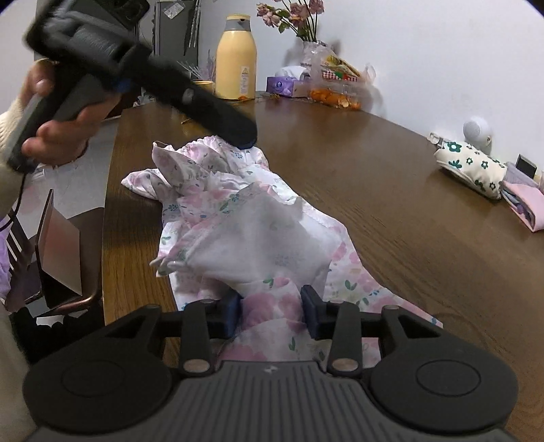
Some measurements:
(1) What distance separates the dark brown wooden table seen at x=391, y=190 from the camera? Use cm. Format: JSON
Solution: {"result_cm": 31.4}
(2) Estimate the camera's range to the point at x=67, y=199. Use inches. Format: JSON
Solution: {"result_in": 54.2}
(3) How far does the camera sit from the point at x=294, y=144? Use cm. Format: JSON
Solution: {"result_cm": 42.2}
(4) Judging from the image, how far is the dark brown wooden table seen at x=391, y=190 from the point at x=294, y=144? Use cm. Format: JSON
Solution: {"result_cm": 18.9}
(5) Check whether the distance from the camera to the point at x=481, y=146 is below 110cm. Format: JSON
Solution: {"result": true}
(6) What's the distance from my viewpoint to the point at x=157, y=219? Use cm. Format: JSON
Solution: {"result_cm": 23.8}
